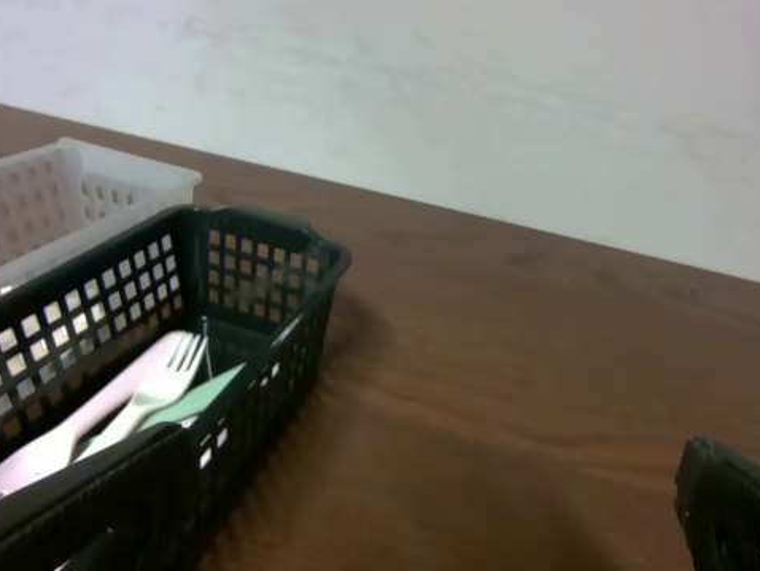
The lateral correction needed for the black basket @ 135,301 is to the left.
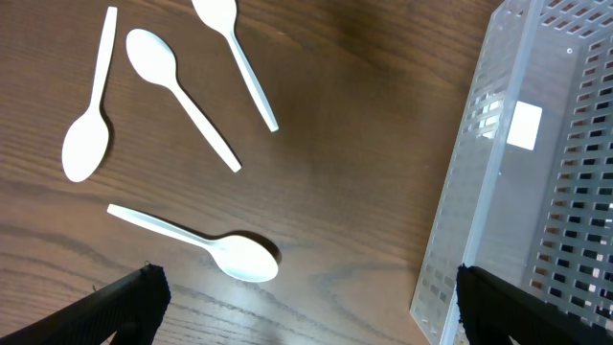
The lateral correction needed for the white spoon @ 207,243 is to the left.
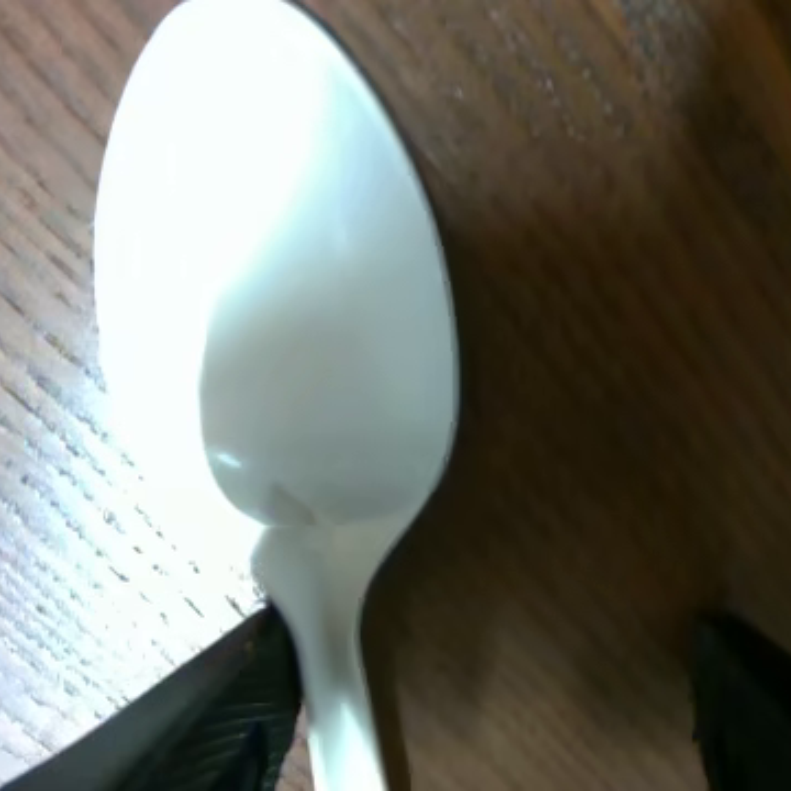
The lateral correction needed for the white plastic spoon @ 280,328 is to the left.
